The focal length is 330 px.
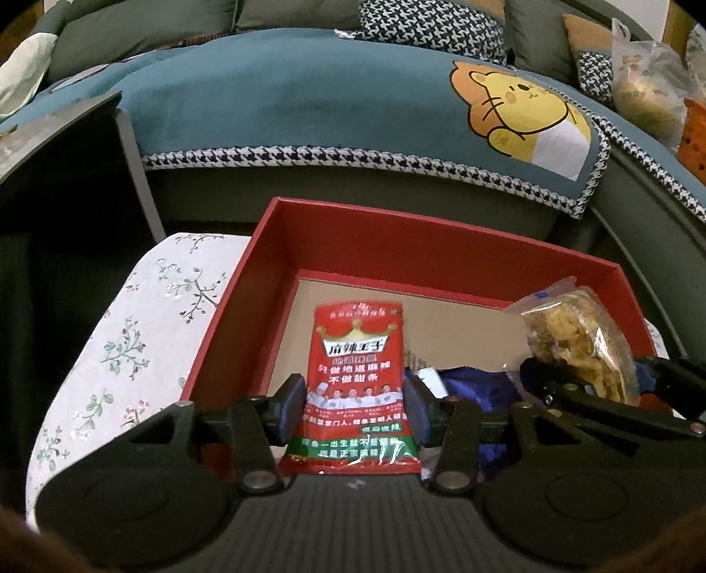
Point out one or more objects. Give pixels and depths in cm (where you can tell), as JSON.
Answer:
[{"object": "open red box", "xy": [433, 229], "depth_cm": 21.3}, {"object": "plastic bag", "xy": [644, 83]}, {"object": "floral-covered stool", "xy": [109, 344], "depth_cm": 20.5}, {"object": "blue wrapper", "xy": [467, 383]}, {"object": "red snack packet", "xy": [357, 366], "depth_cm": 15.7}, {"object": "dark side table", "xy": [57, 132]}]

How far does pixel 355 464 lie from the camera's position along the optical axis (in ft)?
0.430

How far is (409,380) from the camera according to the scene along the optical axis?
14.2 cm

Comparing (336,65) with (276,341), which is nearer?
(276,341)

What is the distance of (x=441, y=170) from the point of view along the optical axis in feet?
1.296

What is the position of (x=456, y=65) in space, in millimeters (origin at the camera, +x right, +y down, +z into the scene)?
(130, -312, 328)

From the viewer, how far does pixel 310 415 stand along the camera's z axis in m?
0.144

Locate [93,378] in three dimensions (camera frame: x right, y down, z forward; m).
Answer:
(-0.199, 0.055, 0.187)

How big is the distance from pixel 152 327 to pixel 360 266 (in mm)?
169

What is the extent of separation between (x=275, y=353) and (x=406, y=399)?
0.106m

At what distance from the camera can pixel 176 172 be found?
386mm

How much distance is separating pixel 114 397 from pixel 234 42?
1.942 ft

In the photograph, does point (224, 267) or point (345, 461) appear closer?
point (345, 461)

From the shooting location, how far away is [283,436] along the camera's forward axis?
10.3 cm

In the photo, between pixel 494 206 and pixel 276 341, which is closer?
pixel 276 341

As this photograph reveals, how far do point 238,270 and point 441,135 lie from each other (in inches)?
12.64

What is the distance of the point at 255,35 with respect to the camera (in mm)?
486

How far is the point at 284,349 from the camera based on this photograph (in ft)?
0.712
